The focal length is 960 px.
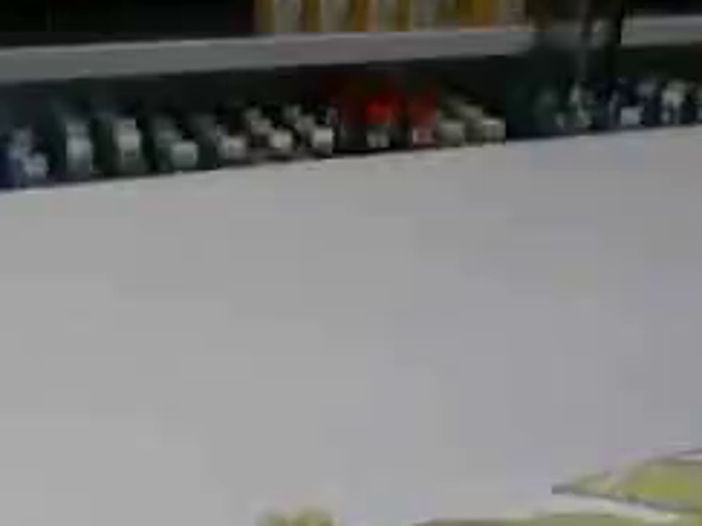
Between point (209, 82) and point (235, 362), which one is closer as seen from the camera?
point (235, 362)

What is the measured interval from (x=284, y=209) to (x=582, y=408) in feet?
0.76

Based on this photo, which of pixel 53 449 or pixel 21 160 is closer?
pixel 53 449

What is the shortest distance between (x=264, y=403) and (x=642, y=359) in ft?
0.53

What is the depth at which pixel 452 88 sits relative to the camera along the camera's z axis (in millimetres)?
1699

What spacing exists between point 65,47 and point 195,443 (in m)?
0.98

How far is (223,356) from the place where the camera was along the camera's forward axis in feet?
1.27

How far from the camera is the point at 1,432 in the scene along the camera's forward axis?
323 mm

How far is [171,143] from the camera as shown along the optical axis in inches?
54.60

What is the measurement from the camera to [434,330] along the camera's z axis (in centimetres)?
42.2

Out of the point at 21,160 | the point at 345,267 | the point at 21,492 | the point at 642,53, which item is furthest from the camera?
the point at 642,53

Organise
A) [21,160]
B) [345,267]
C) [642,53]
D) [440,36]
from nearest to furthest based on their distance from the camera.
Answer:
[345,267]
[21,160]
[440,36]
[642,53]

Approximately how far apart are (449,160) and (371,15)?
0.81m

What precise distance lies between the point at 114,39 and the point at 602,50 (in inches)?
27.89

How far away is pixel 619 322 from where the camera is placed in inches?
17.38

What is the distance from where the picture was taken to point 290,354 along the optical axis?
0.39m

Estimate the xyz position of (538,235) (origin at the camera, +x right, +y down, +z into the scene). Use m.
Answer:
(0.098, -0.014, 0.532)

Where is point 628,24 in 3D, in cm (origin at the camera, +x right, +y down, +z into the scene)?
(42.2, -36.5, 157.8)

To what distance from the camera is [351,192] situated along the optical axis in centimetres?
57.4

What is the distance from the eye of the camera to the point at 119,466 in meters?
0.31

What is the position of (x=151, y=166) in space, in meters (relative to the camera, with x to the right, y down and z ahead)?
(-0.294, -0.141, 1.386)

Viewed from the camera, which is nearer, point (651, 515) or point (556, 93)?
point (651, 515)

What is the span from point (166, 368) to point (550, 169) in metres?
0.35
